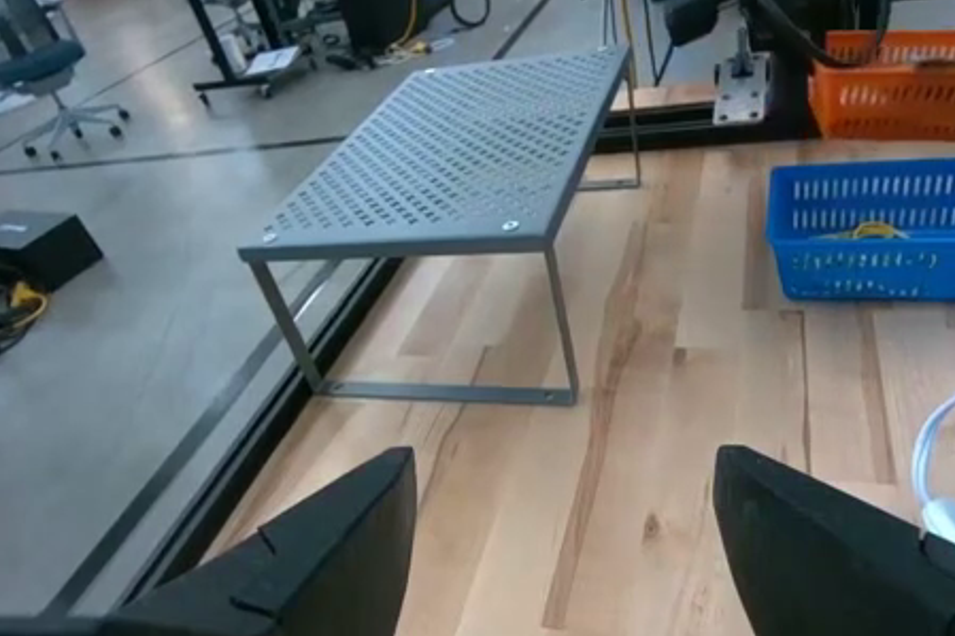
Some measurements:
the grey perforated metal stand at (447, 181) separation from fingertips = 38.4 centimeters
